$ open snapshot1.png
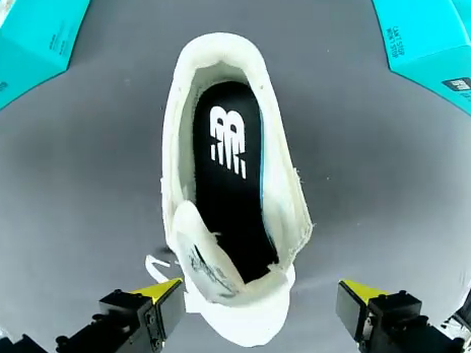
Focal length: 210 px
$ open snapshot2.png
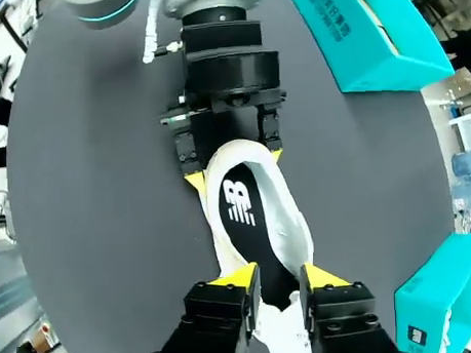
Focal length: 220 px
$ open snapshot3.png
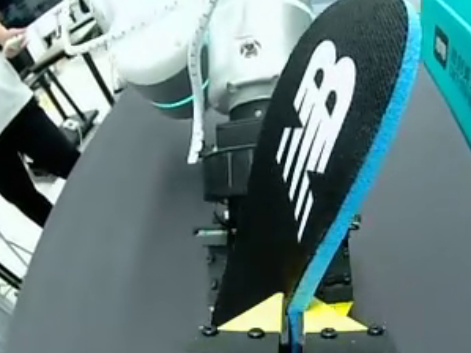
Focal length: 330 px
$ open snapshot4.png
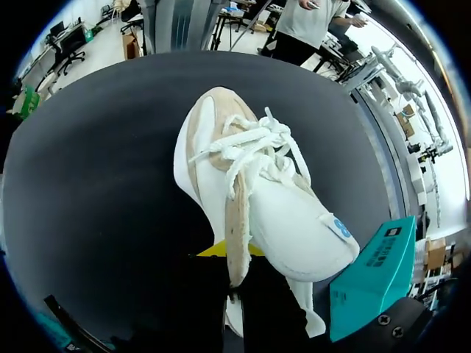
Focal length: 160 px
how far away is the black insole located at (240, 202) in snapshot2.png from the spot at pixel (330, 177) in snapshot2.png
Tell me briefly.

roughly 16.0 cm

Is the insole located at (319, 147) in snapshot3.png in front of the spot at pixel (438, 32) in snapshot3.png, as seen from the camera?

Yep.

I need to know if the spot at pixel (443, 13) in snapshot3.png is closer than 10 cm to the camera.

Nope.

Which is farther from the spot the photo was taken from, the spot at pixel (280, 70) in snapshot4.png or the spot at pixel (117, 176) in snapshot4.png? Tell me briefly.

Farther: the spot at pixel (280, 70) in snapshot4.png

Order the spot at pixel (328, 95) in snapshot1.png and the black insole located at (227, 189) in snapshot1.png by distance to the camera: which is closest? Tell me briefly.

The black insole located at (227, 189) in snapshot1.png, by the look of it.

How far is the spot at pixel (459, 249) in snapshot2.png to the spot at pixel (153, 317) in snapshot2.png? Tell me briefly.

Close to 65.4 cm.

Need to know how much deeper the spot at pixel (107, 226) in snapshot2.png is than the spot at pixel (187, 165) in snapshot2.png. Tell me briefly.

Just about 3.5 cm.

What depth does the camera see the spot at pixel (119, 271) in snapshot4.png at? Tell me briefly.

14.8 cm from the camera.

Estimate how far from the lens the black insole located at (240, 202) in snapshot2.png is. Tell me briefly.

24.8 cm from the camera.

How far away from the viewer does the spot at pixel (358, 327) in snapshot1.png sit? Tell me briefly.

I'd estimate 6.4 cm.

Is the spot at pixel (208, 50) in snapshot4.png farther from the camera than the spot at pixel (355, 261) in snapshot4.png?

Yep.

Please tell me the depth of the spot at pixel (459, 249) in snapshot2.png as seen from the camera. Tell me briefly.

28.1 cm, roughly.

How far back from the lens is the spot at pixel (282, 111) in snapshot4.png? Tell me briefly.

Maybe 31.8 cm.

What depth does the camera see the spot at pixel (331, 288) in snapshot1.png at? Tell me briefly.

About 23.8 cm from the camera.

